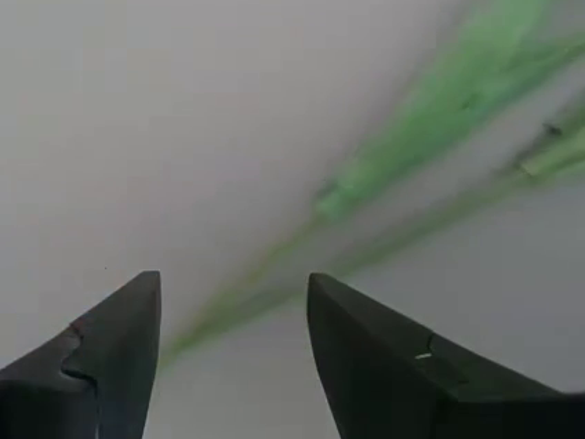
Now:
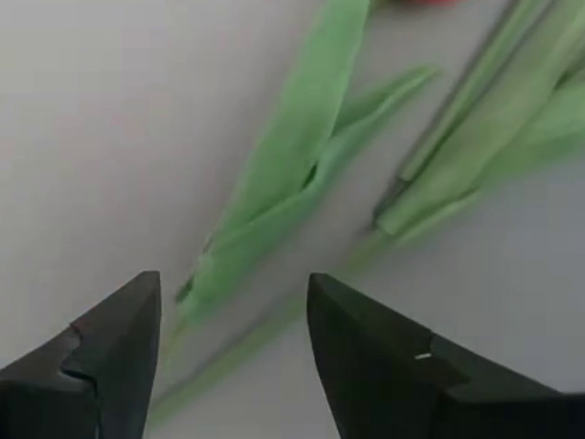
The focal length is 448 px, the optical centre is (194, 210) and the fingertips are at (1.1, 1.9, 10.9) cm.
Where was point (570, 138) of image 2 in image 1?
out of view
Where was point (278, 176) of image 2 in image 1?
[442, 96]
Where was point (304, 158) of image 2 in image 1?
[468, 87]
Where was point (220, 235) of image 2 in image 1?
[371, 142]
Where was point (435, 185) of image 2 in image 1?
out of view
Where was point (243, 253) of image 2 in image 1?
[394, 159]
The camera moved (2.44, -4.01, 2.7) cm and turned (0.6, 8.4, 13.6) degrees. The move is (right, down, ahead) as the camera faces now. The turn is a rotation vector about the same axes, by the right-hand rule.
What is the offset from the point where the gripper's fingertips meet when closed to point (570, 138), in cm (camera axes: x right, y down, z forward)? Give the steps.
Match in image 1: out of view, so can't triangulate
Depth ≈ 11.6 cm
Right of the camera ≈ 9.9 cm
Down from the camera ≈ -1.9 cm
From the fingertips = (right, down, depth) - fingertips = (9.9, -1.9, 11.6) - (1.1, 1.9, 10.9) = (8.8, -3.8, 0.7) cm
Would closing now pinch that exact spot? no
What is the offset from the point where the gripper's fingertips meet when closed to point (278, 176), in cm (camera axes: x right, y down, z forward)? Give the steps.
Match in image 1: (442, 96)
Lens distortion: small
Without the rotation = (442, 96) rotated by (-0.6, -8.4, -13.6) degrees = (332, 64)
Parallax in y = 64 - 176 = -112 px
Pixels from centre = 64 - 210 = -146 px
Depth = (focal length * move down - pixels from centre * move ahead) / parallax = (448 * (-4.01) - (-146) * 2.7) / (-112) = (-1796.48 - (-394.2)) / (-112) = -1402.28 / (-112) = 12.5 cm
Right of the camera = (x - centre x) * depth / focal length = (278 - 194) * 12.5 / 448 = 2.3 cm
Down from the camera = (y - centre y) * depth / focal length = (176 - 210) * 12.5 / 448 = -0.9 cm
From the fingertips = (right, down, depth) - fingertips = (2.3, -0.9, 12.5) - (1.1, 1.9, 10.9) = (1.2, -2.8, 1.6) cm
Would closing now pinch that exact spot? no
